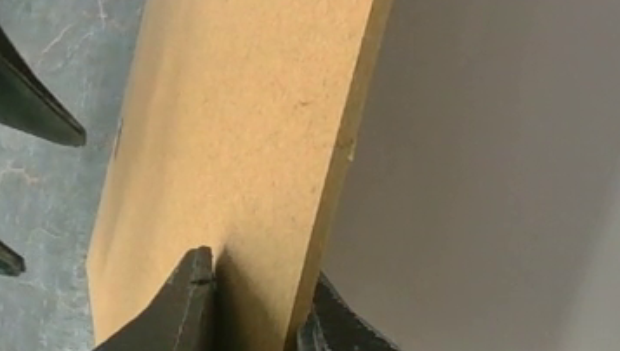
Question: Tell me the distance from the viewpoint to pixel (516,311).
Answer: 20.3 cm

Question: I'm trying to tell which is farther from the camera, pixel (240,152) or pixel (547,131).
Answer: Pixel (547,131)

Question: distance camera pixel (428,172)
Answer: 23.3 cm

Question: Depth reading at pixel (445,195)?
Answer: 22.7 cm

